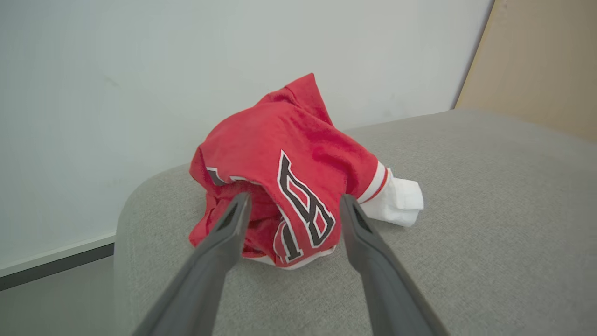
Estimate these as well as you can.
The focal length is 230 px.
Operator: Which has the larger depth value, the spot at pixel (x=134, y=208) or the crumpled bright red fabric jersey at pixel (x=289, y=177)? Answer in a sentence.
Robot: Measured from the camera, the farther of the spot at pixel (x=134, y=208) and the crumpled bright red fabric jersey at pixel (x=289, y=177) is the spot at pixel (x=134, y=208).
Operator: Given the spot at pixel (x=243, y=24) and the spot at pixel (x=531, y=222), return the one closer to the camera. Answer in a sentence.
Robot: Comparing the spot at pixel (x=243, y=24) with the spot at pixel (x=531, y=222), the nearer to the camera is the spot at pixel (x=531, y=222).
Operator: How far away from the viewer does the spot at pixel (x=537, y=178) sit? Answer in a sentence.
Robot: The z-distance from the camera to the spot at pixel (x=537, y=178) is 11.8 inches.
